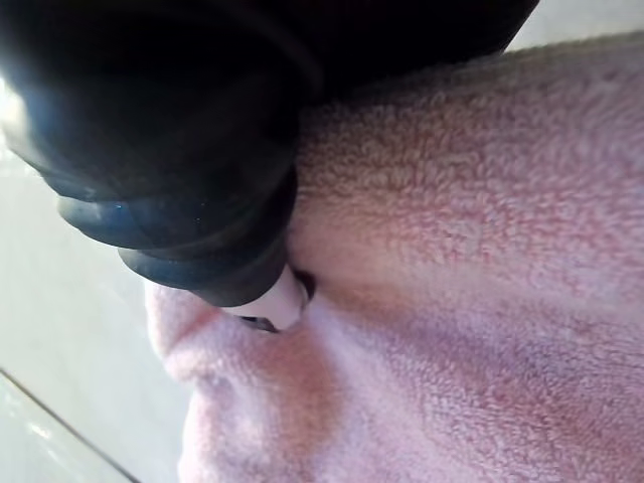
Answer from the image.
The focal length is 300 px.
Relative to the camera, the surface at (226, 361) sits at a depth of 0.098 m.
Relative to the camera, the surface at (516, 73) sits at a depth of 0.061 m.
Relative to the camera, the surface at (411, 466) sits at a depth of 0.100 m.
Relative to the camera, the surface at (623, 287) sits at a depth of 0.075 m.
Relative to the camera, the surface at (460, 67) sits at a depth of 0.065 m.
